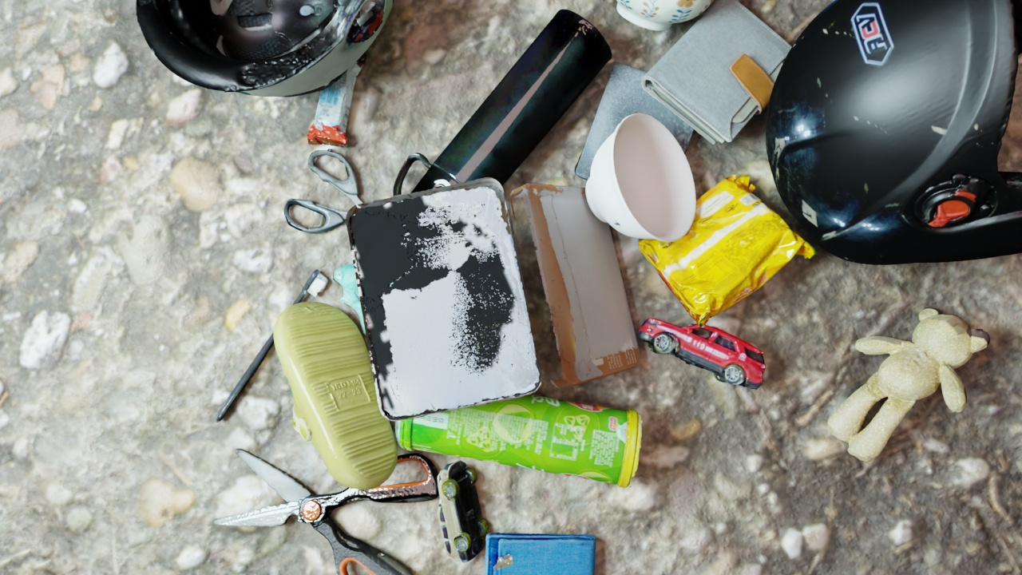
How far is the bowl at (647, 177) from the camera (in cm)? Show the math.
Edges: (640, 113), (640, 239)
Physical size across the view ≈ 11.5 cm
Size in pixels = 239 - 113 = 126 px
Focal length ≈ 730 px
Depth = focal length × physical size / size in pixels = 730 × 11.5 / 126 = 66.6 cm
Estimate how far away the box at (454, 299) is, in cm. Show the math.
Edges: (420, 191), (463, 407)
Physical size across the view ≈ 18.7 cm
Size in pixels = √((463 - 420)² + (407 - 191)²) = 220 px
Depth = focal length × physical size / size in pixels = 730 × 18.7 / 220 = 62.0 cm
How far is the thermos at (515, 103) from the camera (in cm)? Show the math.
Edges: (395, 195), (580, 15)
Physical size across the view ≈ 24.7 cm
Size in pixels = √((580 - 395)² + (195 - 15)²) = 258 px
Depth = focal length × physical size / size in pixels = 730 × 24.7 / 258 = 69.9 cm
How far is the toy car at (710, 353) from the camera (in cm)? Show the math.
Edges: (643, 321), (763, 375)
Physical size across the view ≈ 12.3 cm
Size in pixels = √((763 - 643)² + (375 - 321)²) = 132 px
Depth = focal length × physical size / size in pixels = 730 × 12.3 / 132 = 68.0 cm
